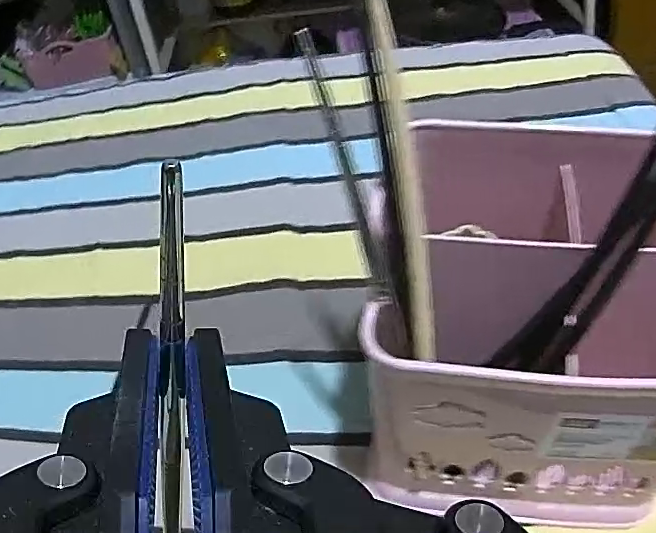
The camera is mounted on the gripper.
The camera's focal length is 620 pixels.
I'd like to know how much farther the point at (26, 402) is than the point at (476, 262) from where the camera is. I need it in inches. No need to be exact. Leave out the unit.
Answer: 4
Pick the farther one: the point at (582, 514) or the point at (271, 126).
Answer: point at (271, 126)
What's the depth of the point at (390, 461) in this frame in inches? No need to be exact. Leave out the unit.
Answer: 10
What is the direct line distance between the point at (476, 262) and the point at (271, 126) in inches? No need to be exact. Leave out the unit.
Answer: 13
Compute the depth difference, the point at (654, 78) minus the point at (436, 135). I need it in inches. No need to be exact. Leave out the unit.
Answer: 47
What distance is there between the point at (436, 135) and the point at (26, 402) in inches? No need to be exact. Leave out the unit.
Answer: 11
